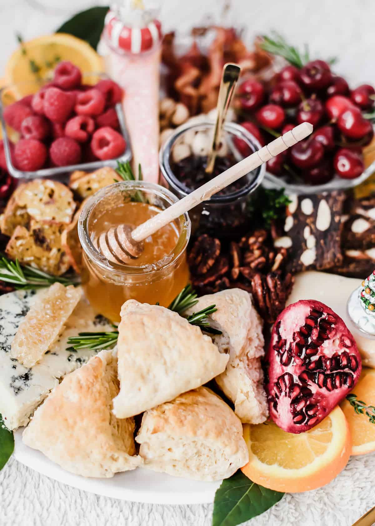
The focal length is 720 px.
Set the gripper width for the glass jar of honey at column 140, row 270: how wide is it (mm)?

approximately 62 mm

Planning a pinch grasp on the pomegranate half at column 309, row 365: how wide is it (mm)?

approximately 74 mm

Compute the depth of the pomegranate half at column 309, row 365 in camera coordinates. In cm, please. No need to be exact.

approximately 40 cm

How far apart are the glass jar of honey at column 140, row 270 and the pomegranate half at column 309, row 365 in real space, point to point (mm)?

approximately 108 mm

